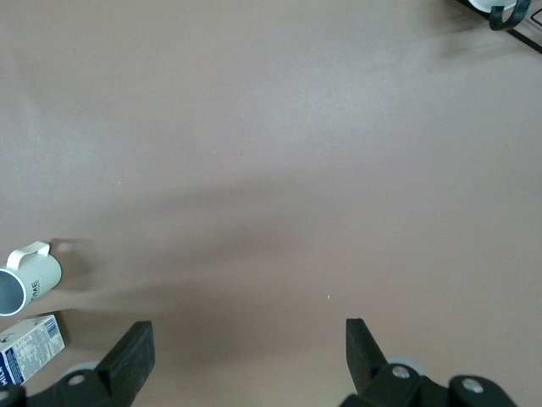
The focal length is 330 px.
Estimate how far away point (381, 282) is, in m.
0.61
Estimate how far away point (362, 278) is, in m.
0.61
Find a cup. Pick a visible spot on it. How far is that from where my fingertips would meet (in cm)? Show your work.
Where the fingertips would meet: at (251, 324), depth ~ 16.4 cm
Cup: at (30, 271), depth ~ 54.5 cm
Ahead = object depth - fingertip depth = 54.5 - 16.4 = 38.1 cm
Right of the fingertips ~ -39.6 cm
Down from the fingertips ~ 5.3 cm
Straight-line distance = sqrt(ahead**2 + right**2 + down**2) = sqrt(38.1**2 + (-39.6)**2 + 5.3**2) = 55.2 cm
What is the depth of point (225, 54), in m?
0.54
